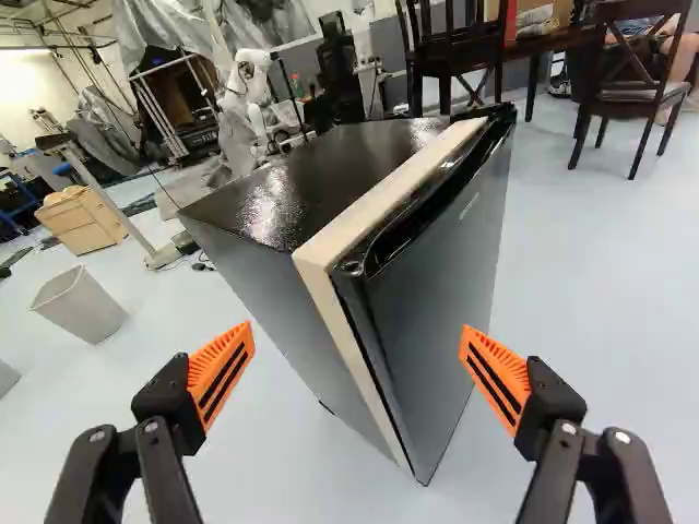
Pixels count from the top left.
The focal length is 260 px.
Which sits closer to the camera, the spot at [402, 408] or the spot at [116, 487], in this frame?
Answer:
The spot at [116, 487]
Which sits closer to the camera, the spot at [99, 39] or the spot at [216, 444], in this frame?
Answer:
The spot at [216, 444]
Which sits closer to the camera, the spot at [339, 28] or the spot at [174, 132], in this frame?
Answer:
The spot at [339, 28]
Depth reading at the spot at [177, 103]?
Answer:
About 4.33 meters
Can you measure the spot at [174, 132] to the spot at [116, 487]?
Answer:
About 6.15 meters
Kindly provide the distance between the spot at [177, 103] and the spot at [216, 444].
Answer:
About 5.50 meters
